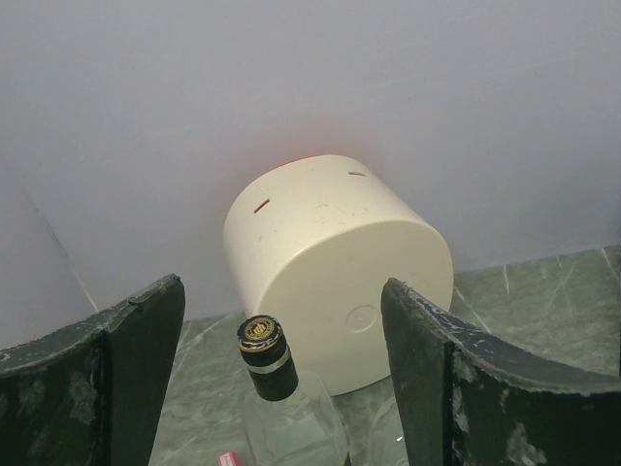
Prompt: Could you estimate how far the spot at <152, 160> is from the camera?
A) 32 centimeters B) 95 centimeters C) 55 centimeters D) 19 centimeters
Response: C

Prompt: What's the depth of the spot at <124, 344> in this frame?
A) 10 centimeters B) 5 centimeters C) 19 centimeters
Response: A

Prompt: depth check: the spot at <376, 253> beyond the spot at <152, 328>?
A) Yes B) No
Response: A

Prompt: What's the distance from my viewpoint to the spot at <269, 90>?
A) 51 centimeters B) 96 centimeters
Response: A

